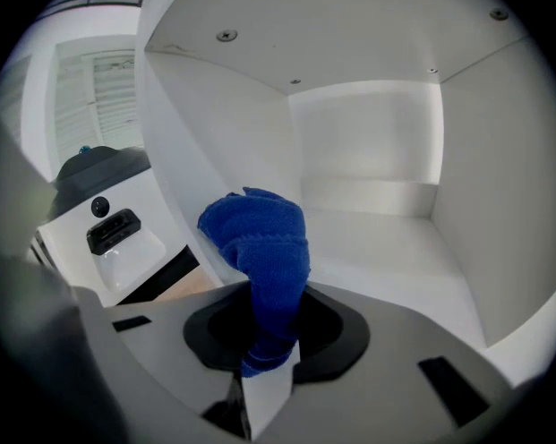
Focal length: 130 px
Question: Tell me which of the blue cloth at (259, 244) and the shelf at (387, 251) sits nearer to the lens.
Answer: the blue cloth

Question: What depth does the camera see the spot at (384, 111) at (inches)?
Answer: 6.0 inches

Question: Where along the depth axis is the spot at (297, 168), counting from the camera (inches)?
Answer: 9.8 inches

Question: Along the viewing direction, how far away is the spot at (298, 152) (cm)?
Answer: 24.9 centimetres

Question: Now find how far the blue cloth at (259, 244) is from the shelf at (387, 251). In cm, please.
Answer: 16.9 centimetres

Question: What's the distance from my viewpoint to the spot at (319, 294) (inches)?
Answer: 3.1 inches

